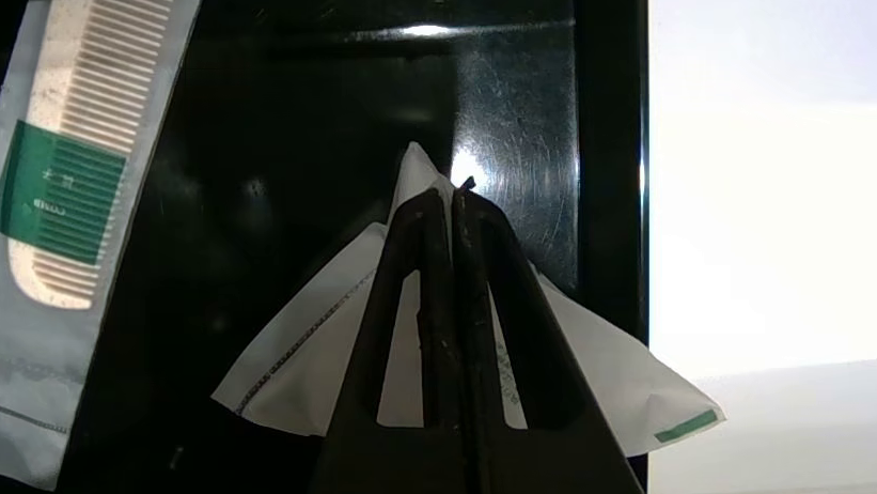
I need the actual distance from the packaged comb near (111,13) to the green label near (59,179), not the on-screen one.
A. 1.0 inches B. 1.6 inches
B.
Would the green label near (59,179) make it through a 2 inches-wide passage?
A. Yes B. No
A.
